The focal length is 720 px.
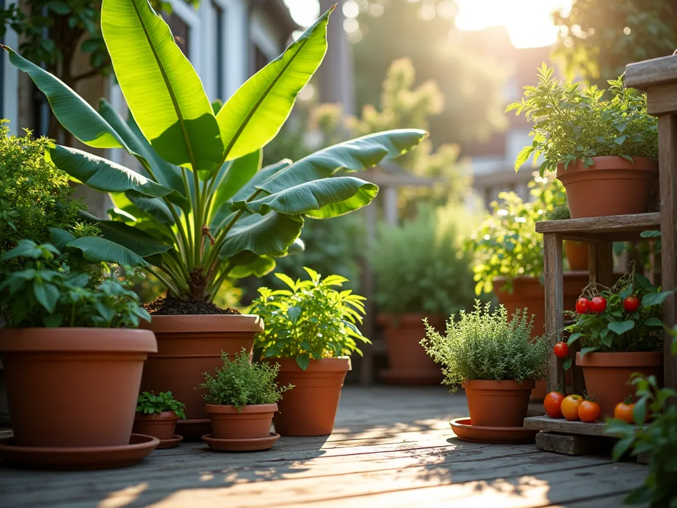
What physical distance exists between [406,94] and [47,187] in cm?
954

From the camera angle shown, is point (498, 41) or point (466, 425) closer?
point (466, 425)

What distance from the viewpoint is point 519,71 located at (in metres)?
24.5

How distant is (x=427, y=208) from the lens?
272 inches

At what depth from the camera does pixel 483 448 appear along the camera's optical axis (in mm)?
2919

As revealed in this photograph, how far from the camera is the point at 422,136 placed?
12.5 feet

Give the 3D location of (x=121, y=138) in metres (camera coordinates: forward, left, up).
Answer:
(3.55, 1.06, 0.56)

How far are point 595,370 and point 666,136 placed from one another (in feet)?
2.95

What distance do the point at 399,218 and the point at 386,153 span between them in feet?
22.0

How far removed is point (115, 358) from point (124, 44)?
1.45 meters

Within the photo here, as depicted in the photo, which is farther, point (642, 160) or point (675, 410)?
point (642, 160)

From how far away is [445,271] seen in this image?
6.01 metres

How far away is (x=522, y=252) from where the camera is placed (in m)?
4.38

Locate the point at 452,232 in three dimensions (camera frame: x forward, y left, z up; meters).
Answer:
(6.21, -0.98, 0.19)

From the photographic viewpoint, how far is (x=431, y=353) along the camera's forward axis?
326cm

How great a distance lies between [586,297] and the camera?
11.5ft

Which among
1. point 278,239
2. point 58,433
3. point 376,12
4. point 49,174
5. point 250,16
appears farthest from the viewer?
point 376,12

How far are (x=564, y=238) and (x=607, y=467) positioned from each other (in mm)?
1060

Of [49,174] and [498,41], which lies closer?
[49,174]

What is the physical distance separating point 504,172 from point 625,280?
3.35 m

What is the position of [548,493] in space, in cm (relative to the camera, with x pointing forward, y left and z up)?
(208, -60, -69)

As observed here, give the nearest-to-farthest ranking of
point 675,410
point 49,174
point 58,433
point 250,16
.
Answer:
point 675,410
point 58,433
point 49,174
point 250,16

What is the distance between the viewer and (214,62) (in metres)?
7.70
